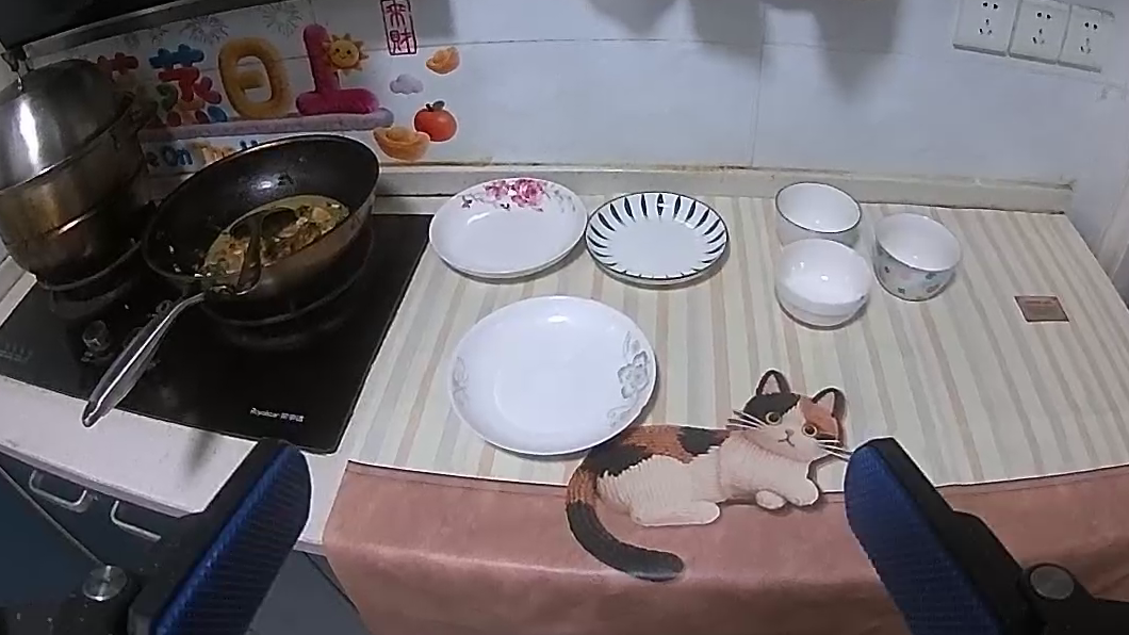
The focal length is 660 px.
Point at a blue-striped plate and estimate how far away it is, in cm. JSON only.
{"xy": [656, 235], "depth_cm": 93.5}
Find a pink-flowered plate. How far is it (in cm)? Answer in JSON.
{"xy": [506, 227], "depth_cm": 97.2}
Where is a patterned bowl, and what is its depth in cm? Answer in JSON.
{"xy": [918, 256], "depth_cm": 85.1}
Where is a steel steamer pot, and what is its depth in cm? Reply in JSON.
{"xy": [42, 158], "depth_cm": 66.4}
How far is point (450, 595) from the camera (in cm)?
55.8
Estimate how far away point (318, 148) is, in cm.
89.0
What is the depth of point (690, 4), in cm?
84.4
